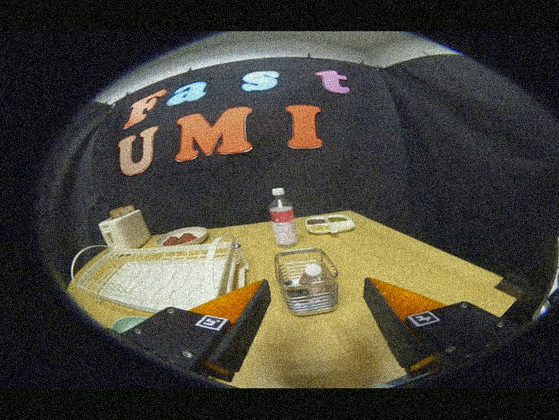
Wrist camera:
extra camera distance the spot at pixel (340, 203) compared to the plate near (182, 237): 212 mm
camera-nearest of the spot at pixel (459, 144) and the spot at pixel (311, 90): the spot at pixel (459, 144)
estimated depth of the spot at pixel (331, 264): 235 mm
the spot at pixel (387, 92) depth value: 690 mm
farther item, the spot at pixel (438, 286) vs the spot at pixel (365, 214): the spot at pixel (365, 214)
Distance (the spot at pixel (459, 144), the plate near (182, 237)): 1170 mm
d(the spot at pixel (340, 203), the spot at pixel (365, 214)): 144 mm
